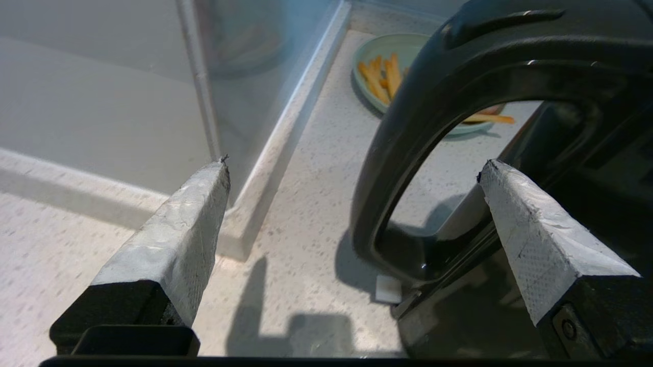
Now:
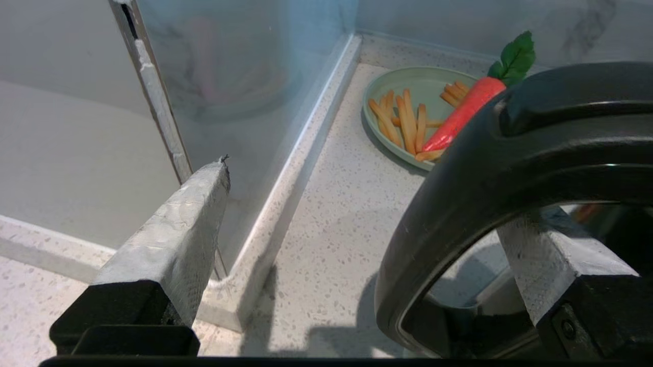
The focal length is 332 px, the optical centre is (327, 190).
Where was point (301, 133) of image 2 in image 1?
[295, 89]
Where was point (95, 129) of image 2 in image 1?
[126, 50]
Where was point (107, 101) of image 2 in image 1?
[143, 20]
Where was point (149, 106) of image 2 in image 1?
[182, 24]
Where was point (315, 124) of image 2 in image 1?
[308, 81]
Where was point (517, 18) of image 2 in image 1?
out of view
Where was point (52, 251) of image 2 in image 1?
[67, 185]
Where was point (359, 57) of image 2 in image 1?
[349, 23]
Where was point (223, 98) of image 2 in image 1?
[236, 31]
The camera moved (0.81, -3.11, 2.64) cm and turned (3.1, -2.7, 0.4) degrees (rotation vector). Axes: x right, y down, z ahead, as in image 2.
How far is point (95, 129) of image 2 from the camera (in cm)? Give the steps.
Match in image 1: (126, 50)
Lens distortion: small
Corrected for the turn = (126, 50) rotated by (-3.1, 2.7, -0.4) degrees = (150, 75)
Parallax in x = 150 - 95 = 55 px
Pixels from centre = 150 - 327 = -177 px
Depth = (focal length * move right - pixels from centre * move ahead) / parallax = (332 * 0.81 - (-177) * 2.64) / 55 = (268.92 - (-467.28)) / 55 = 736.2 / 55 = 13.4 cm
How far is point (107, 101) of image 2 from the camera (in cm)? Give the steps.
Match in image 1: (143, 20)
Lens distortion: small
Corrected for the turn = (143, 20) rotated by (-3.1, 2.7, -0.4) degrees = (166, 47)
Parallax in x = 166 - 107 = 59 px
Pixels from centre = 166 - 327 = -161 px
Depth = (focal length * move right - pixels from centre * move ahead) / parallax = (332 * 0.81 - (-161) * 2.64) / 59 = (268.92 - (-425.04)) / 59 = 693.96 / 59 = 11.8 cm
